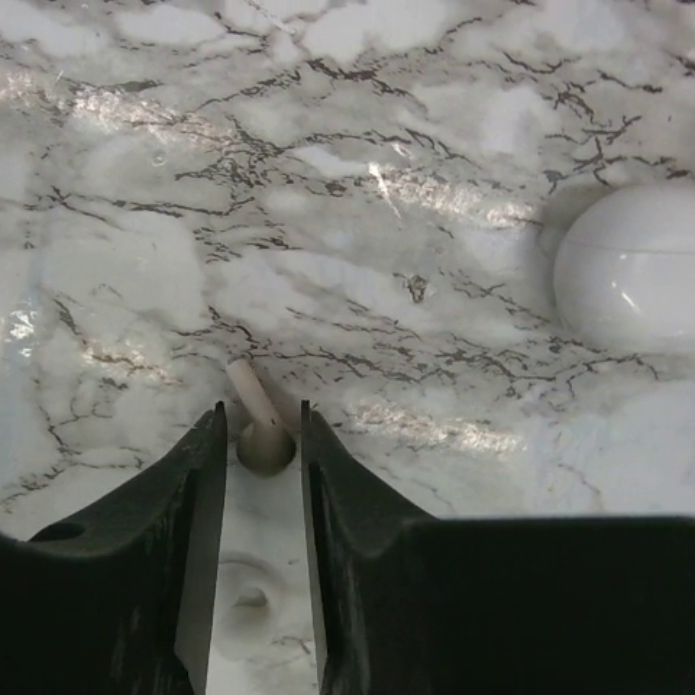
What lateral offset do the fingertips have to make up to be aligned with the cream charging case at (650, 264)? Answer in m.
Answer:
right 0.086 meters
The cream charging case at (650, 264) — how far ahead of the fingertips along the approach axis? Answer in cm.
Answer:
about 1.2 centimeters
